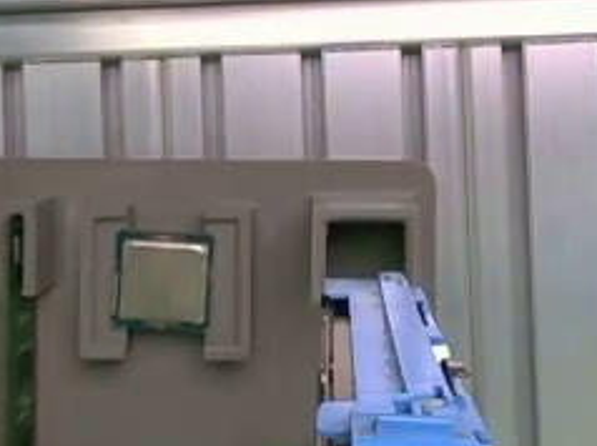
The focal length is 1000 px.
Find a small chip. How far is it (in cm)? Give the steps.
Location: (166, 269)
Opposite edges: (159, 328), (165, 233)
Apparent span = √((165 - 159)² + (328 - 233)²) = 95 px
Physical span ≈ 3.6 cm
Depth = focal length × physical span / apparent span = 1000 × 3.6 / 95 = 37.9 cm
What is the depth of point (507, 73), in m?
0.399
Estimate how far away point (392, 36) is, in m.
0.396
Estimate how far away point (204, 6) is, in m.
0.395
